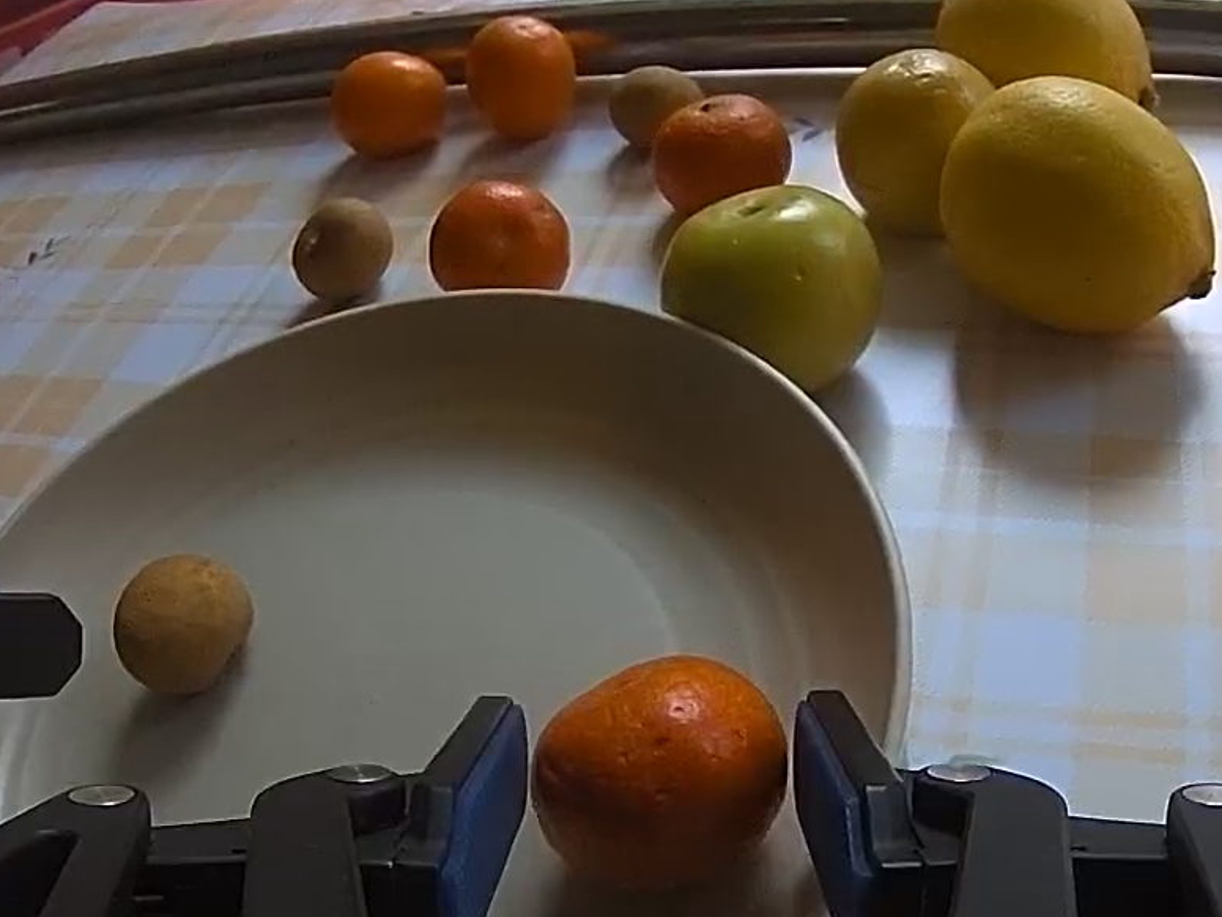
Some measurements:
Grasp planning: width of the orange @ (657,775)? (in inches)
1.3
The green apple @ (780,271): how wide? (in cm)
4.6
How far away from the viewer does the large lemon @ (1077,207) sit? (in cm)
23.2
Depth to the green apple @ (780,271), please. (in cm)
24.1
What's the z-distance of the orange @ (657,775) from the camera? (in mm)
133
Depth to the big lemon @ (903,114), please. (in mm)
278
